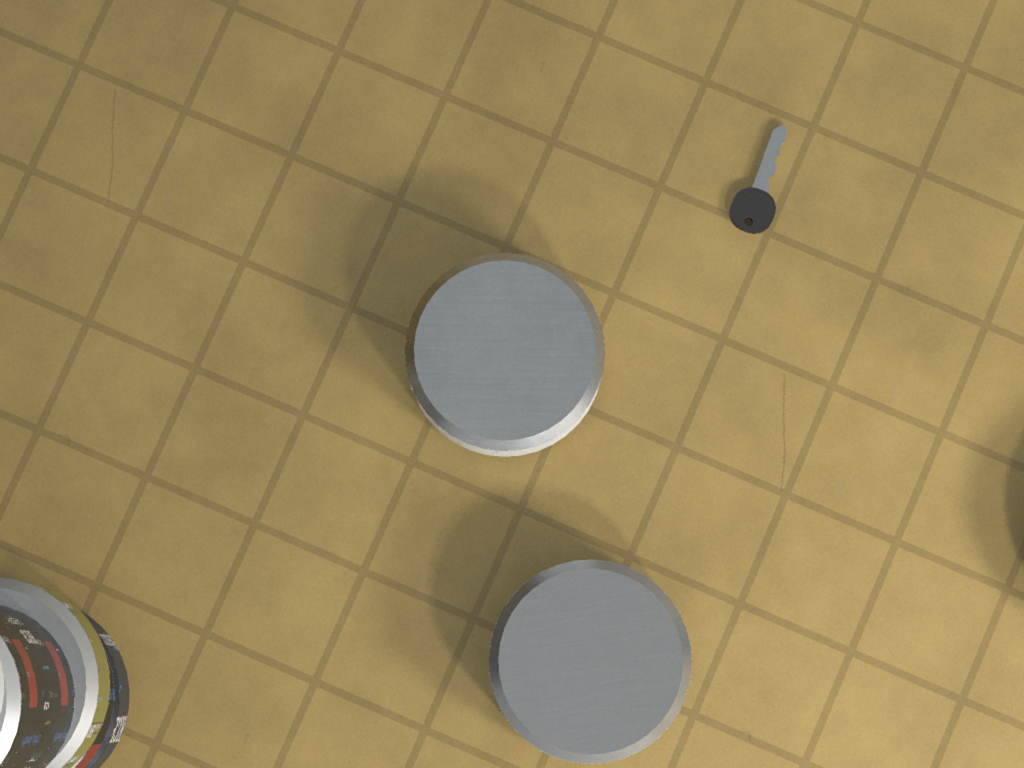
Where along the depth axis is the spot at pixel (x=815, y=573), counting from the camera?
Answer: about 1.044 m
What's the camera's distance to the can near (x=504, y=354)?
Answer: about 1.021 m
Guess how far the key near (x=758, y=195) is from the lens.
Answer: about 1.061 m
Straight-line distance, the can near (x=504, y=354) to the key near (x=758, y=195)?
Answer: about 0.138 m
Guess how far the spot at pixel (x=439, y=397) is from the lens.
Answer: about 1.019 m
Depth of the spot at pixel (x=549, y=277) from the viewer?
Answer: about 1.025 m
